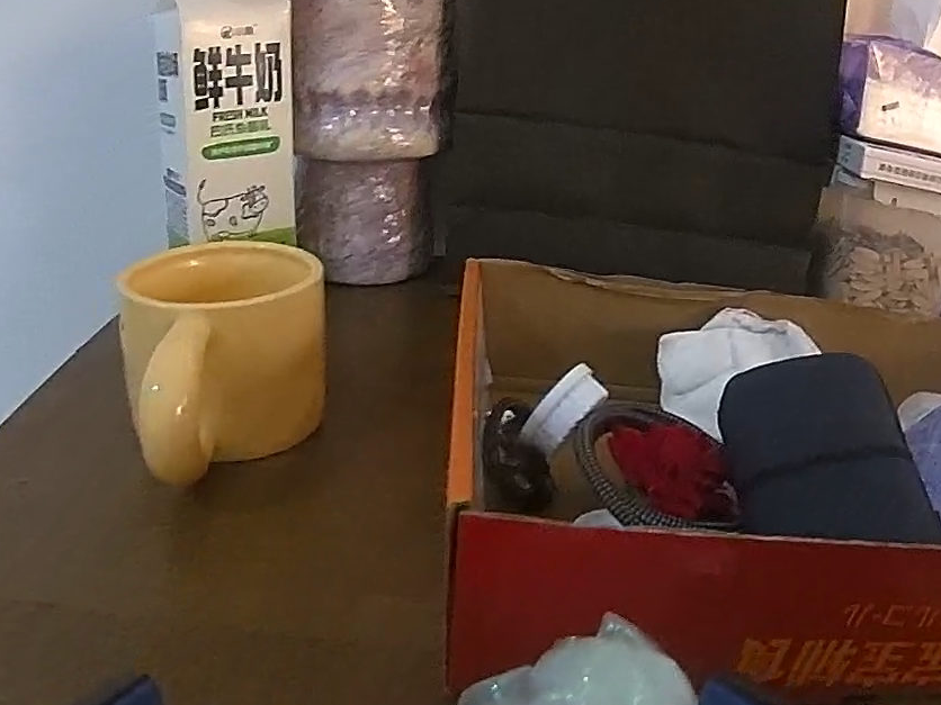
> Let me know whether the yellow ceramic mug at <223, 324> exceeds 20 cm in width.
No
> Tell me the distance from the camera to the milk carton at <223, 15>. Answer in centimeters. No need to be exact. Digits only.
45
